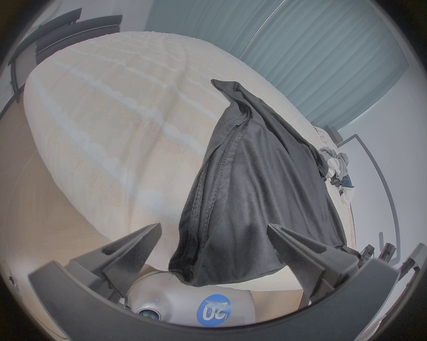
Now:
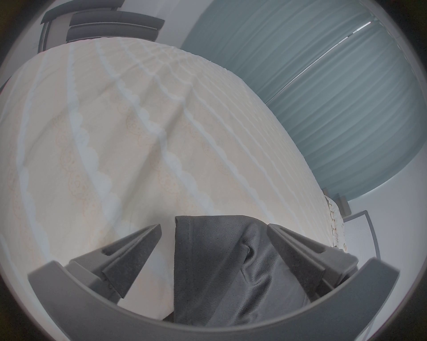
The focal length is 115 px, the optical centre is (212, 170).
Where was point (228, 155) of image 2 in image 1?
[216, 69]
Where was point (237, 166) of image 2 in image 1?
[222, 73]
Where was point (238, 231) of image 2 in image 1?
[229, 84]
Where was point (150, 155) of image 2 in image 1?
[186, 63]
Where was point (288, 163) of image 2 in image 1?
[261, 85]
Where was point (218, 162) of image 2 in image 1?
[212, 69]
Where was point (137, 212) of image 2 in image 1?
[189, 71]
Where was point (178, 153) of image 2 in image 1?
[195, 64]
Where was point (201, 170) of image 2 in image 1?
[206, 69]
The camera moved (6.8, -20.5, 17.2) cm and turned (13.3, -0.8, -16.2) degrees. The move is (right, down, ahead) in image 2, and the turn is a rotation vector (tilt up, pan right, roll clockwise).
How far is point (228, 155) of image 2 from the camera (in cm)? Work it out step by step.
Same point in image 1: (216, 69)
Lens distortion: too large to triangulate
Depth by eye ≈ 18.4 cm
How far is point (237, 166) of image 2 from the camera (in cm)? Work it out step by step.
Same point in image 1: (222, 73)
Lens distortion: too large to triangulate
Depth by eye ≈ 18.5 cm
